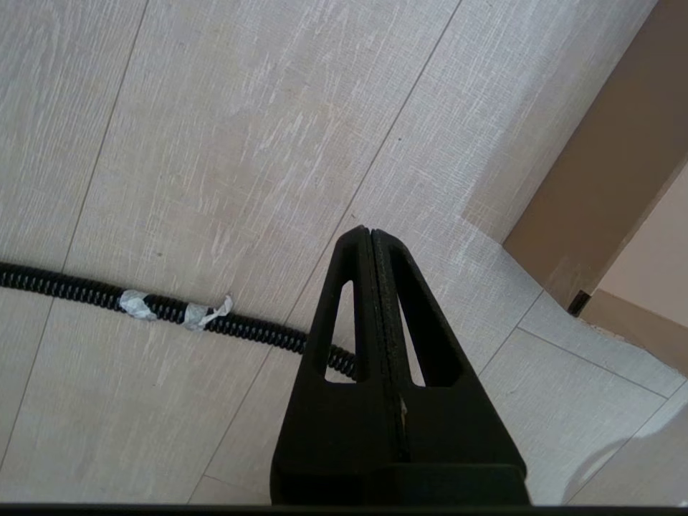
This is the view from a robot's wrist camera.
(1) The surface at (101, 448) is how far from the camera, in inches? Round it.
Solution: Estimated at 18 in.
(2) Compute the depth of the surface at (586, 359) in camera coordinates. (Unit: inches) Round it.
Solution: 18 in or so.
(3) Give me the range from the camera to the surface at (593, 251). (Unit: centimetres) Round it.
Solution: Looks like 30 cm.
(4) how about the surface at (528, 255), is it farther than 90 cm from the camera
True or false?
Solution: false
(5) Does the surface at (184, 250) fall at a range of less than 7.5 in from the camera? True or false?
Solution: false
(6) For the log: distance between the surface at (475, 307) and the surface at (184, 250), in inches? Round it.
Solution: ~10 in
